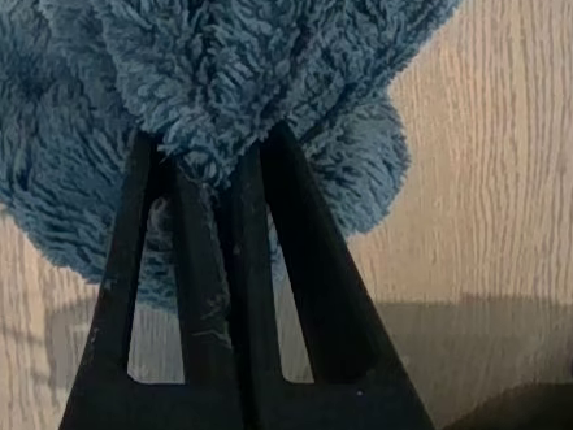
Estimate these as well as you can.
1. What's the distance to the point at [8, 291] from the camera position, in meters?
~0.556m
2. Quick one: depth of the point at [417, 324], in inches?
~24.0in
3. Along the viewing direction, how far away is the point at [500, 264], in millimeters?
~598mm
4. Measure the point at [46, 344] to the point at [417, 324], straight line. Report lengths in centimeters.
~25.6cm
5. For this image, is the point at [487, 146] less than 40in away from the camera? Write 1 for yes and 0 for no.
1
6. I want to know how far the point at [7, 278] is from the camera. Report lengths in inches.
~21.7in
